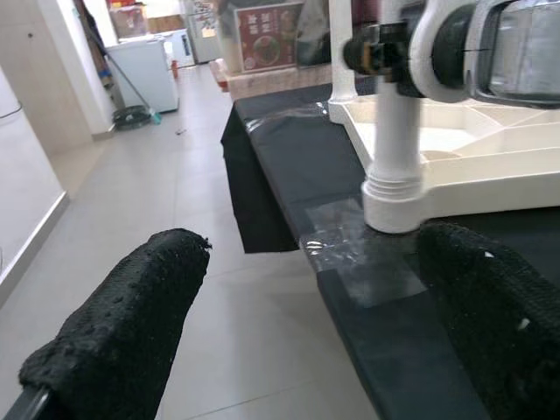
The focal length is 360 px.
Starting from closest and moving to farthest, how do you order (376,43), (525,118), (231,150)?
1. (376,43)
2. (525,118)
3. (231,150)

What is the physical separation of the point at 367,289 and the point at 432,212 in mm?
104

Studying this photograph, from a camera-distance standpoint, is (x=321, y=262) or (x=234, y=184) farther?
(x=234, y=184)

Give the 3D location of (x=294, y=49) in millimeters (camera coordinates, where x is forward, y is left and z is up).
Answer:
(1095, -30, 489)

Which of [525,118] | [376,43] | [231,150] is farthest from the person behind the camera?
[231,150]

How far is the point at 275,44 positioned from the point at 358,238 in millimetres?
940

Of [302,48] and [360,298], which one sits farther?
[302,48]

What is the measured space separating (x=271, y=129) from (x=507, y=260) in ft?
1.751

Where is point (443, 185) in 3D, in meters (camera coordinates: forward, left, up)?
(0.303, -0.133, 0.020)

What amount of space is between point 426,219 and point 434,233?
233 millimetres

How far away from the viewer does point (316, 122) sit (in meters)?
0.583

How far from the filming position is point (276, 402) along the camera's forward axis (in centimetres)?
88.6

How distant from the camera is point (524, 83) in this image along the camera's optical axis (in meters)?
0.155

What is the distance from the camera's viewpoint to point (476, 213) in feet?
1.043

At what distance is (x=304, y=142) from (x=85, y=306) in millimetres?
473

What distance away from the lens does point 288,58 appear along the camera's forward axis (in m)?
1.111

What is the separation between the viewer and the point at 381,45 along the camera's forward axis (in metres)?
0.233

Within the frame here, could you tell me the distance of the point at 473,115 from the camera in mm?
462

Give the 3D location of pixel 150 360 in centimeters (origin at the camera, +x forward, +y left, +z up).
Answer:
(6.9, 2.6, -2.9)

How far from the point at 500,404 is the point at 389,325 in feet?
0.540

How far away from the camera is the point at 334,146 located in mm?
492

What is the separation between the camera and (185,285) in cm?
8.8

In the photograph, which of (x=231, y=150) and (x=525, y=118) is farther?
(x=231, y=150)
